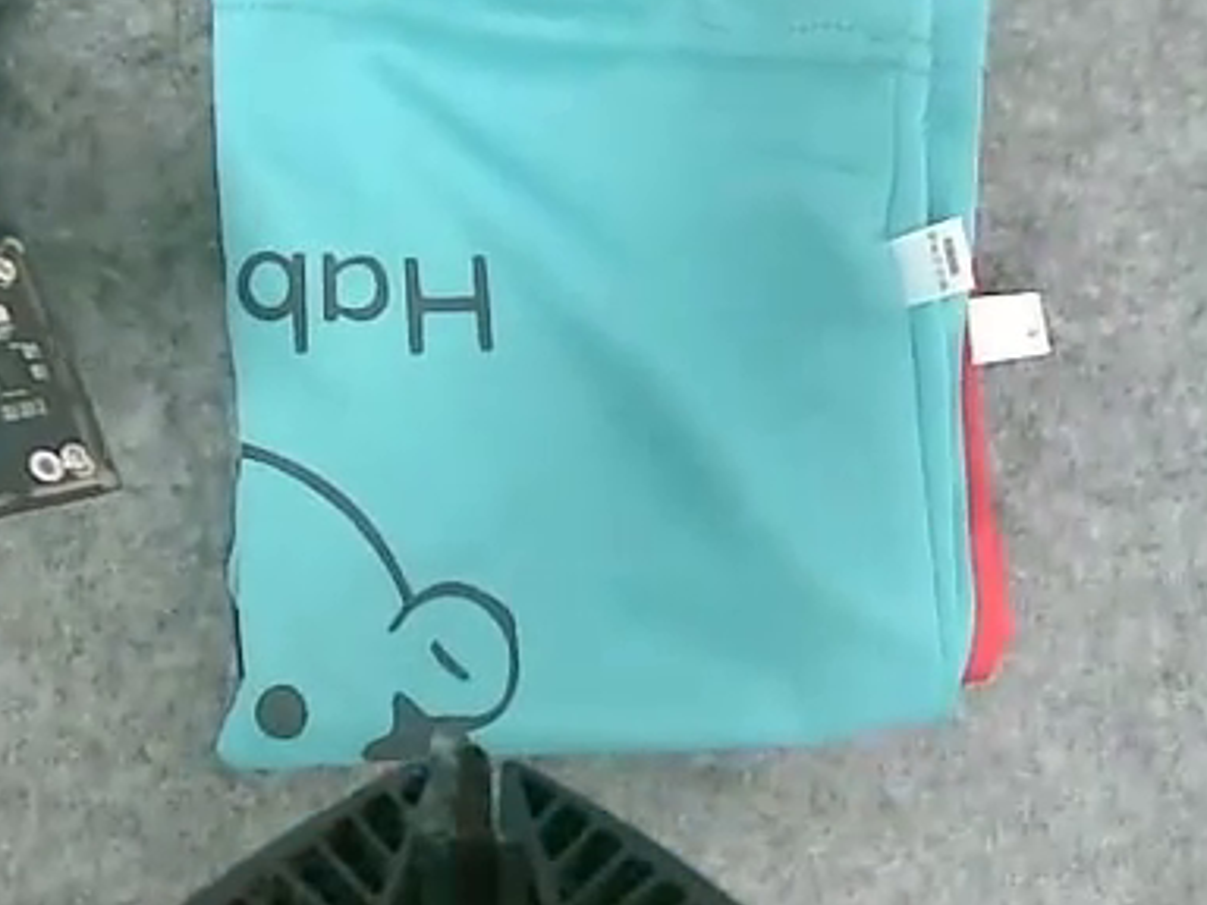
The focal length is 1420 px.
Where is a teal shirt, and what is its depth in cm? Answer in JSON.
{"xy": [589, 372], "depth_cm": 27.5}
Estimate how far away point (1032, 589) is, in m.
0.334
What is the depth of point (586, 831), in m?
0.121
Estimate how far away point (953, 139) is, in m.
0.274
